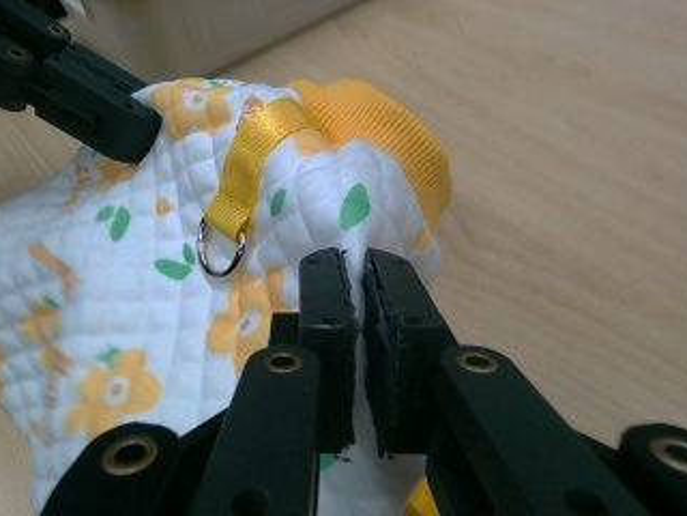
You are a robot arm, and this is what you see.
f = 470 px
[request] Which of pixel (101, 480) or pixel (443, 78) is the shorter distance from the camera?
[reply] pixel (101, 480)
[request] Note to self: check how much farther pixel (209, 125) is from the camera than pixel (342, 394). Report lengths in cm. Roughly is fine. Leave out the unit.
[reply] 6
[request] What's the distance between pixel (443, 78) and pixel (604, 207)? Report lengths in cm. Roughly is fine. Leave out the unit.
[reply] 14
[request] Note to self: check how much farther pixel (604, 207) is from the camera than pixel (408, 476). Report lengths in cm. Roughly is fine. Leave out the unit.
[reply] 15
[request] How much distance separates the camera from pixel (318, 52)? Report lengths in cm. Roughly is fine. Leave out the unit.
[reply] 35
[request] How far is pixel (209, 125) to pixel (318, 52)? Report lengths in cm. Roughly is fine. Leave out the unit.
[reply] 24
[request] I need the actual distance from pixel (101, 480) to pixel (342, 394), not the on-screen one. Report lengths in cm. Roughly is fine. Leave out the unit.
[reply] 4
